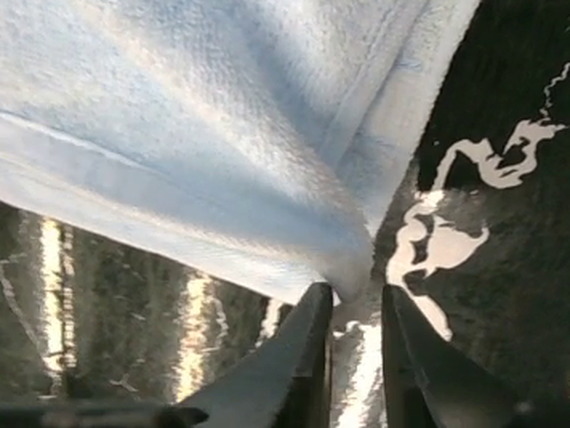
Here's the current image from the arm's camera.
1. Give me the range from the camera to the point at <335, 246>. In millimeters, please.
159 mm.
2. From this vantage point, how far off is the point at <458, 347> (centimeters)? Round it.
10 cm.
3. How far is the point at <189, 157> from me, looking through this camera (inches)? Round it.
7 in.
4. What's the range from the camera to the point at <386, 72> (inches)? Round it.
6 in.
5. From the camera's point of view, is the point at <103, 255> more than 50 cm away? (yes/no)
No.
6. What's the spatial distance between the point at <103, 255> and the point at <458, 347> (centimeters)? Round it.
15 cm.
